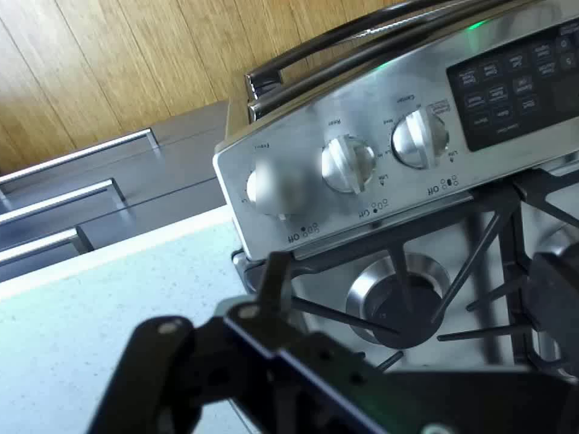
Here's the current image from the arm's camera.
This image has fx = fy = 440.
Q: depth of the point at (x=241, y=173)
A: 414 millimetres
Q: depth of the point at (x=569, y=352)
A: 128 millimetres
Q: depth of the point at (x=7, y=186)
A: 955 millimetres
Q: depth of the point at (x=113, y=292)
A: 455 millimetres
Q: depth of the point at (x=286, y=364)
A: 91 millimetres
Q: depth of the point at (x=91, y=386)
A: 500 millimetres
